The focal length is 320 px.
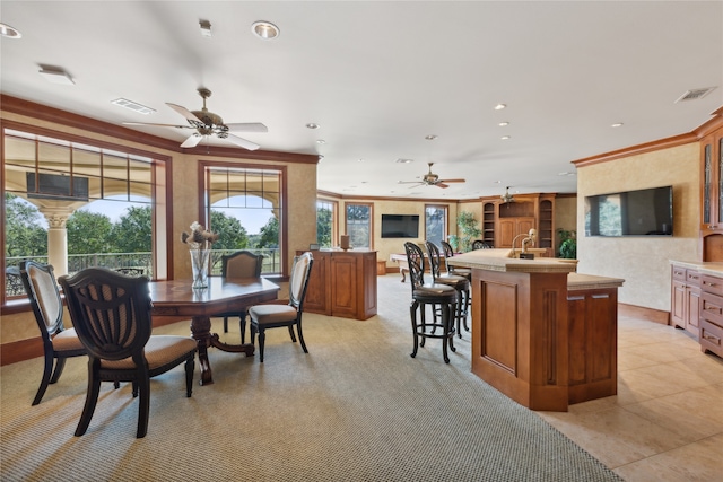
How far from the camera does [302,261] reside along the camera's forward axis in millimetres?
3314

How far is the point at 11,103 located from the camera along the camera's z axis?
3115 millimetres

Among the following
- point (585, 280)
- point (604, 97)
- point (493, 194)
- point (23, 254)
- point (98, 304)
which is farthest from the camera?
point (493, 194)

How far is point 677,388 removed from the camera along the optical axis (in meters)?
2.49

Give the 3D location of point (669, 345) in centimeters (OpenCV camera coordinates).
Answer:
(339, 116, 348)

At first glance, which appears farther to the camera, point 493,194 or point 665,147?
point 493,194

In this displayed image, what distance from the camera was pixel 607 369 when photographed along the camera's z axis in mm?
2346

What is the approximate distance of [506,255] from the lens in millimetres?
3521

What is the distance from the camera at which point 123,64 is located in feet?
8.17

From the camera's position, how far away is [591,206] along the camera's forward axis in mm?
5363

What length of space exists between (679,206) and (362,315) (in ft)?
15.0

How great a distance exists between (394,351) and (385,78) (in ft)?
8.65

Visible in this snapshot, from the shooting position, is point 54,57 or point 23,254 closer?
point 54,57

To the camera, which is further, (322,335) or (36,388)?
(322,335)

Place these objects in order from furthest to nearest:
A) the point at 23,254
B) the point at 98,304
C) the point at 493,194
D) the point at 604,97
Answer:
the point at 493,194
the point at 23,254
the point at 604,97
the point at 98,304

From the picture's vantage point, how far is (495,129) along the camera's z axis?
4023mm

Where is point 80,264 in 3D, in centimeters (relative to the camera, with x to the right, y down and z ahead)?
(-387, 33, 436)

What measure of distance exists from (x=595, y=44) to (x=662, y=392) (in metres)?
2.64

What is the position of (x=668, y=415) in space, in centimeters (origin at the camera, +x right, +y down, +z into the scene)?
(205, 117, 211)

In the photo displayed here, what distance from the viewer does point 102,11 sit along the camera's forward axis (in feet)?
6.23

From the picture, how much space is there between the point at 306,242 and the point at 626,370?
4.35 metres

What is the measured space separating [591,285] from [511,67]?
1765 mm

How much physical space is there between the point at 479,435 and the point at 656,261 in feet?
14.7
